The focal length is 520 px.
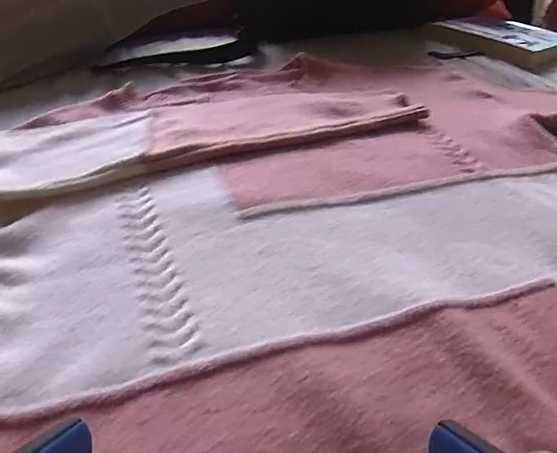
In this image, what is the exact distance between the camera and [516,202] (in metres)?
0.32

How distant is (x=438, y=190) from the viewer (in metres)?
0.33

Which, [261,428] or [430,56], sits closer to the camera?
[261,428]

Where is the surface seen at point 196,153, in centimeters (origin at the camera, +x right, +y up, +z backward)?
(-5.5, 5.0, -34.9)

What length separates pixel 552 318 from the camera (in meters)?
0.23

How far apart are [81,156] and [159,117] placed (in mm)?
82

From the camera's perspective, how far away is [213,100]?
0.46 metres

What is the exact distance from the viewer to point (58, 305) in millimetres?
231

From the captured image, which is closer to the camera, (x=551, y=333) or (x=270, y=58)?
(x=551, y=333)

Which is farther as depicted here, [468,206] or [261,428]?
[468,206]

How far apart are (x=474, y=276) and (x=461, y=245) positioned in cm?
2.8

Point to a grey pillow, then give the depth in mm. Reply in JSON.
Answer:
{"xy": [17, 5], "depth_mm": 588}

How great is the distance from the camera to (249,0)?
2.197ft

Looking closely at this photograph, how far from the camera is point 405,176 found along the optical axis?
1.104ft

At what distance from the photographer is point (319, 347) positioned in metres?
0.21

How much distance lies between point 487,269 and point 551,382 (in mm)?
79

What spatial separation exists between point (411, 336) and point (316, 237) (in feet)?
0.28

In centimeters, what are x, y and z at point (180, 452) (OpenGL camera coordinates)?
(-3.4, -7.8, -16.6)
